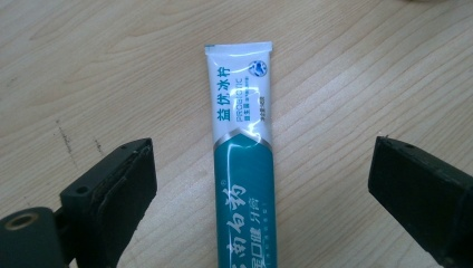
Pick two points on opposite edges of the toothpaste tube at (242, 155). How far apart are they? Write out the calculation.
Actual size ≈ 3.3 cm
Endpoints: (214, 156), (271, 155)
Size in the image = √((271 − 214)² + (156 − 155)²) = 57 px
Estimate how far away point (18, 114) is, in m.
0.19
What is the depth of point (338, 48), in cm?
16.6
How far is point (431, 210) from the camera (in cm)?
7.0
